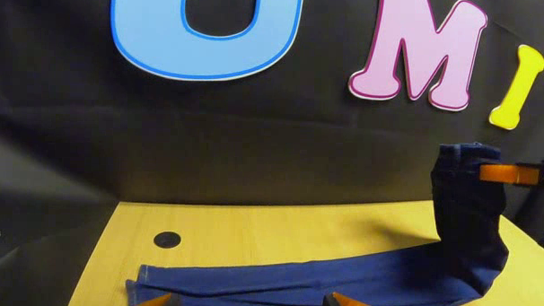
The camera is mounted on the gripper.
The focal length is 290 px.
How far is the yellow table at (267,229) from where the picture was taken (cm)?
roughly 56.2 cm
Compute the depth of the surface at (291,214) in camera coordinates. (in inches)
roughly 24.3 in
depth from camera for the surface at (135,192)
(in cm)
roughly 54.6 cm
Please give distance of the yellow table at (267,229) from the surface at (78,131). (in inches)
roughly 16.8 in
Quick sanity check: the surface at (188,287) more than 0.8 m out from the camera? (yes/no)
no
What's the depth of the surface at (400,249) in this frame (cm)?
roughly 54.3 cm
